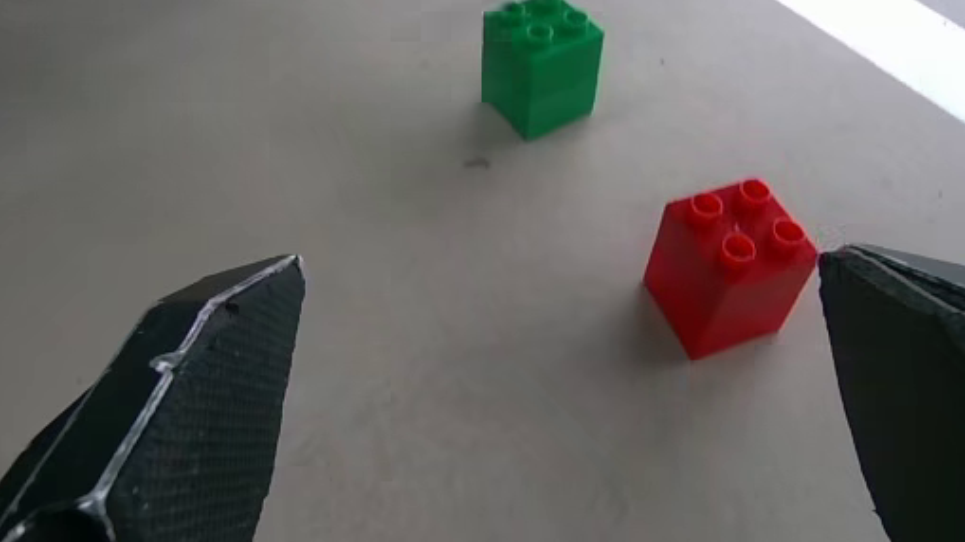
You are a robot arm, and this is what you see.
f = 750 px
**Question:** To reach the green cube at pixel (x=543, y=46) in this image, which way should the red cube at pixel (x=732, y=260) go vertically?
**Answer:** up

**Question:** Going by the photo, to move the green cube at pixel (x=543, y=46) to where the red cube at pixel (x=732, y=260) is, would you go right or left?
**Answer:** right

**Question:** Is the red cube at pixel (x=732, y=260) less broad than 0.8 inches? True or false?
**Answer:** false

